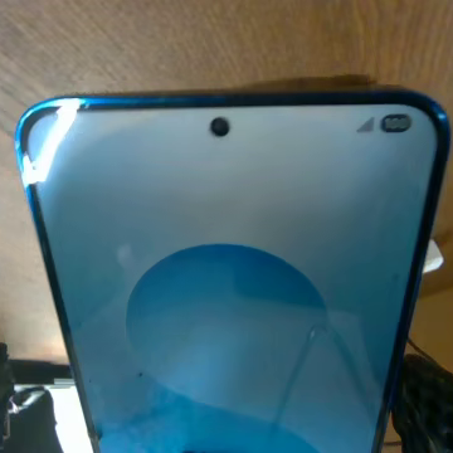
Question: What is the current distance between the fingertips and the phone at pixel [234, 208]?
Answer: 0.042 metres

